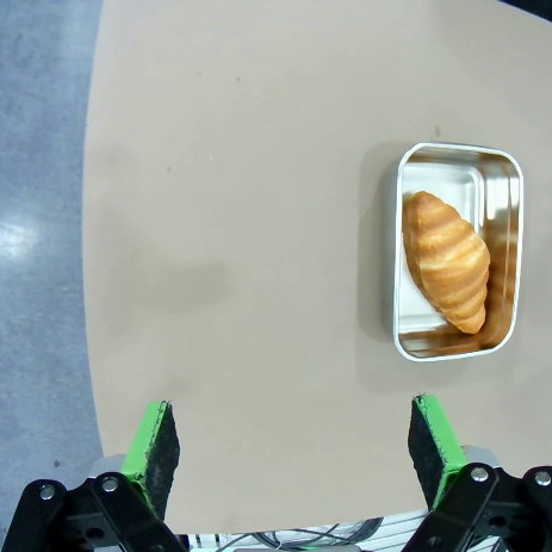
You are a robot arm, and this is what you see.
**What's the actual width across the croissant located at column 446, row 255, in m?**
Approx. 0.074 metres

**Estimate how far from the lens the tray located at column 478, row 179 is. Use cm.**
Approx. 40.3 centimetres

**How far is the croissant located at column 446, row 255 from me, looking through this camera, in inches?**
Approx. 14.3 inches

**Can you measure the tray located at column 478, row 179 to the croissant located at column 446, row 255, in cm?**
Approx. 10.4 centimetres

